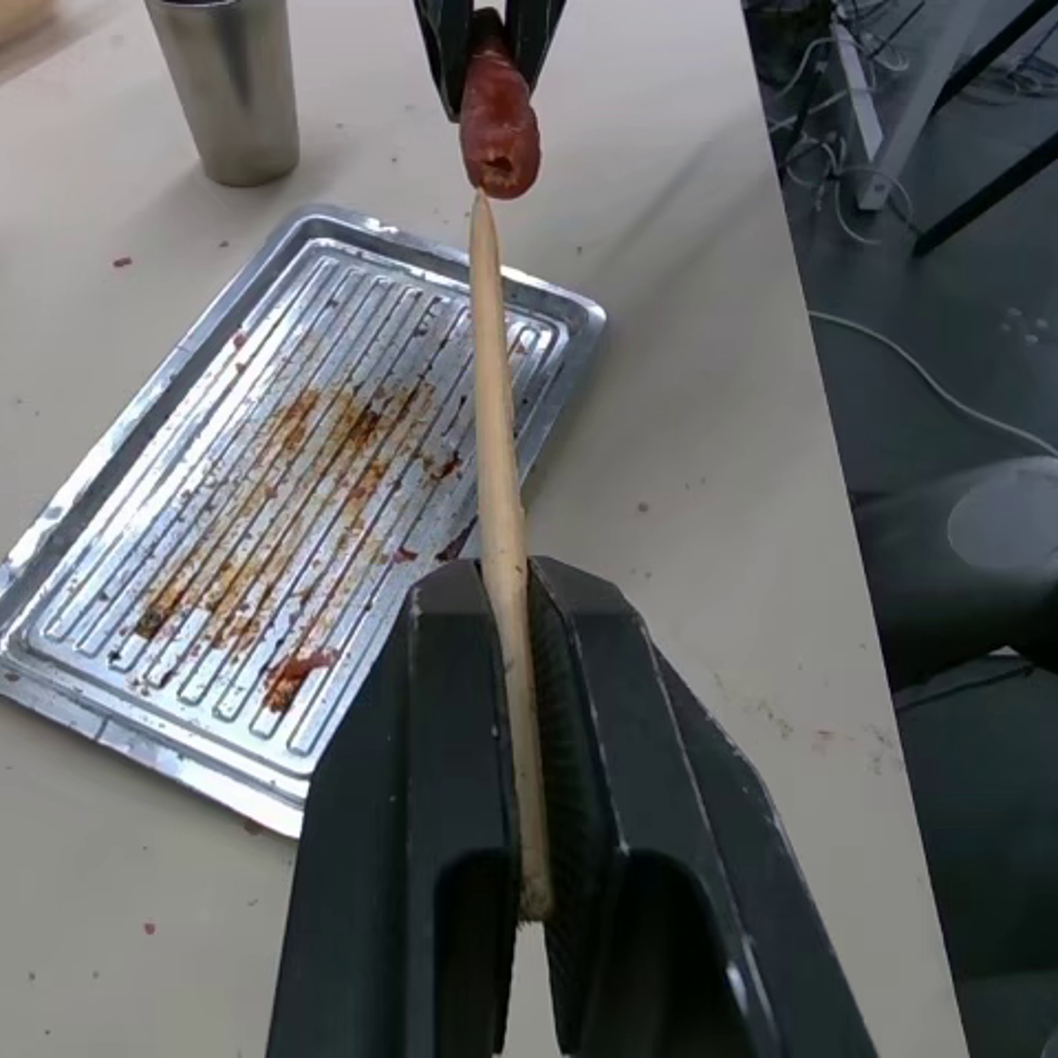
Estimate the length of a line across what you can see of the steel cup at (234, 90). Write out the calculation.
Actual size ~ 4.7 cm
Opposite edges: (180, 96), (294, 84)
Size in the image = sqrt((294 - 180)**2 + (96 - 84)**2) = 115 px
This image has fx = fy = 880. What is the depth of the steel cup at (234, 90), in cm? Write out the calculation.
Distance = focal length * actual size / size in the image = 880 * 4.7 / 115 = 36.0 cm
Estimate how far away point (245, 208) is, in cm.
37.4
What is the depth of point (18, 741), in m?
0.24
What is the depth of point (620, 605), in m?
0.08
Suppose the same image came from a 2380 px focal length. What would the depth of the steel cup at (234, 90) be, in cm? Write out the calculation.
Distance = focal length * actual size / size in the image = 2380 * 4.7 / 115 = 97.3 cm
